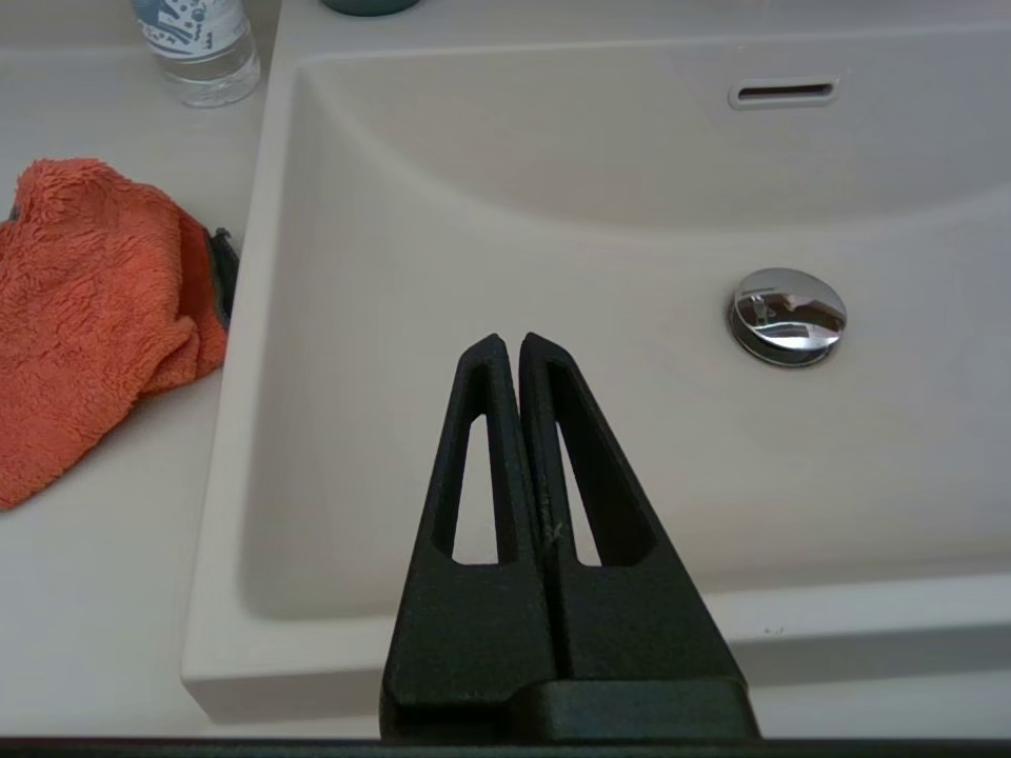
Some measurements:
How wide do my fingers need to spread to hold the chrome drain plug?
Roughly 6.6 centimetres.

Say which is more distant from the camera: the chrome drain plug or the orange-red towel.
That's the chrome drain plug.

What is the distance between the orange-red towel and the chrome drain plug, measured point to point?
The distance is about 39.0 centimetres.

